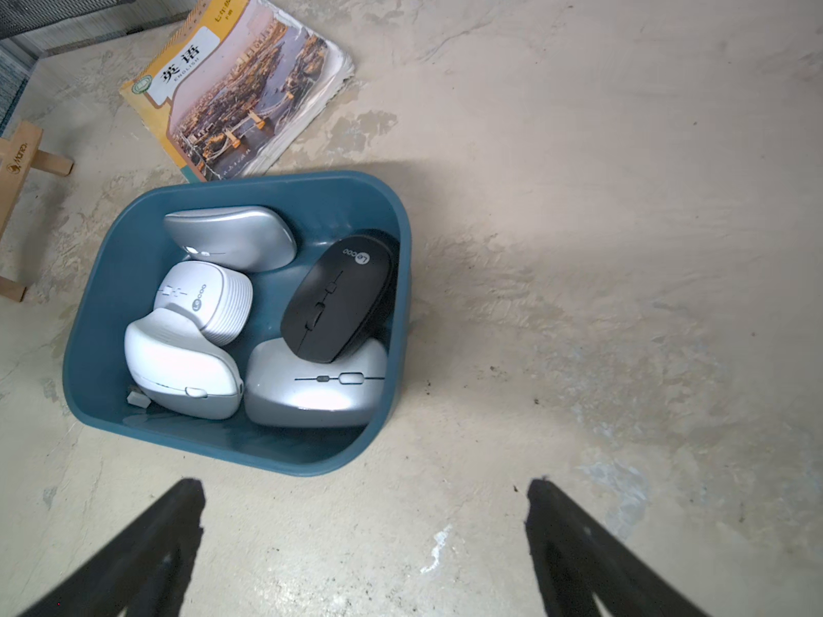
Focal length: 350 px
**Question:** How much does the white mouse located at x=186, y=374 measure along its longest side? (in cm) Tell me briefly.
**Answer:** Estimated 10.0 cm.

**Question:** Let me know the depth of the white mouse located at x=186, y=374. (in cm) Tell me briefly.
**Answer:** About 24.2 cm.

